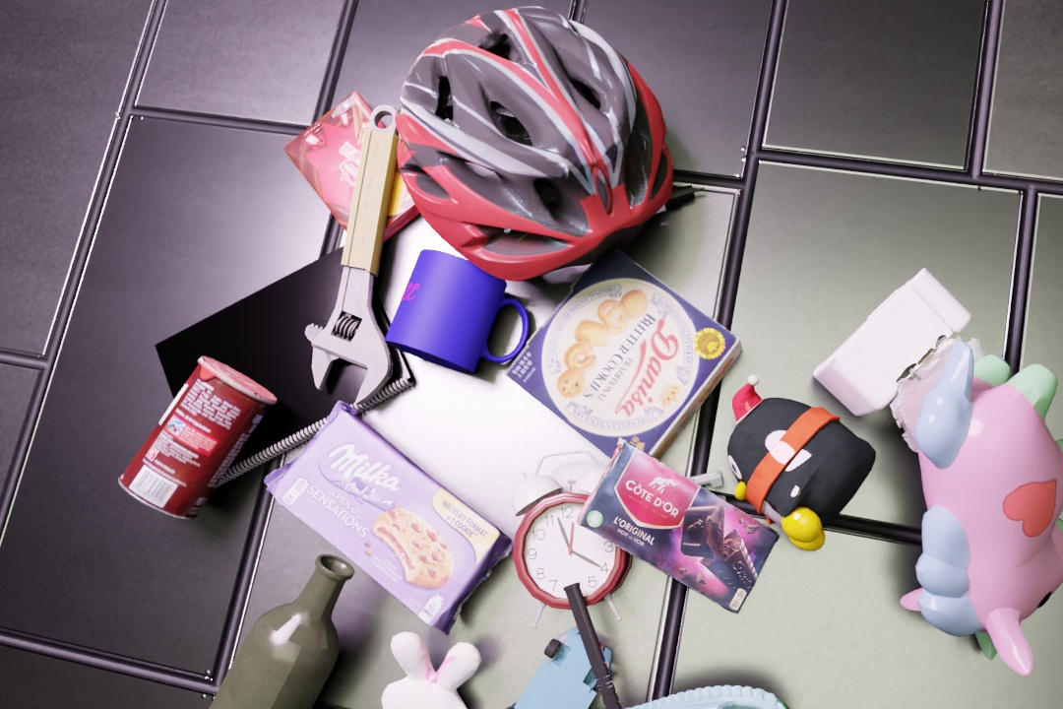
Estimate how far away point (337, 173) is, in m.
0.832
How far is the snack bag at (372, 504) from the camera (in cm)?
75.2
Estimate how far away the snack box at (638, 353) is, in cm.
76.0
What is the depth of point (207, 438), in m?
0.728
